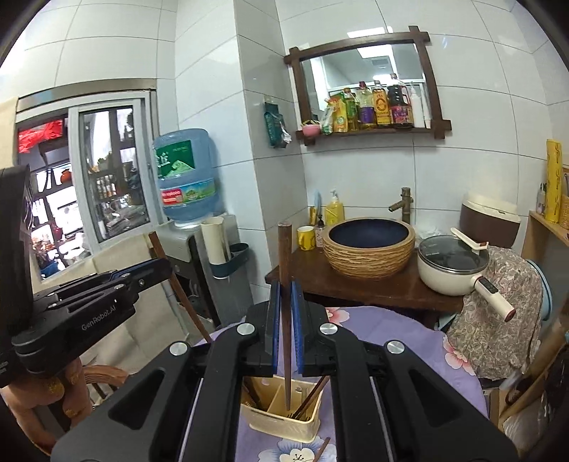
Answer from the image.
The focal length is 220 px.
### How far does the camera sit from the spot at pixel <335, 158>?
1055 millimetres

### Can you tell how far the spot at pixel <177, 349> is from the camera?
62 millimetres

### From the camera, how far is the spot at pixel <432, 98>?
664 millimetres

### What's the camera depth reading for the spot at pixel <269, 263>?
975 millimetres

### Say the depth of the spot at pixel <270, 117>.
849 millimetres

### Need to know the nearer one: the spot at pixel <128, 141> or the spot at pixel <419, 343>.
The spot at pixel <419, 343>

